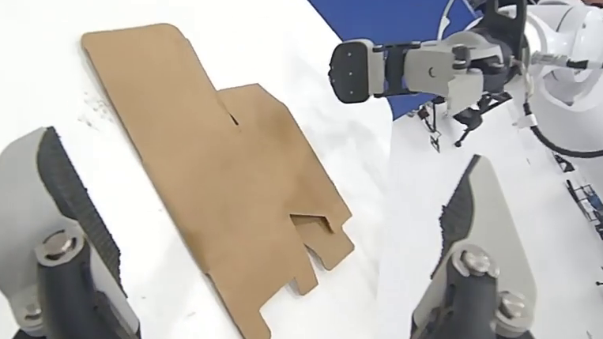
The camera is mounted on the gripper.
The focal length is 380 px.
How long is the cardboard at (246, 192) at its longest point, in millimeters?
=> 239mm
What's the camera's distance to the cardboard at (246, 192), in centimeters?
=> 28.4cm
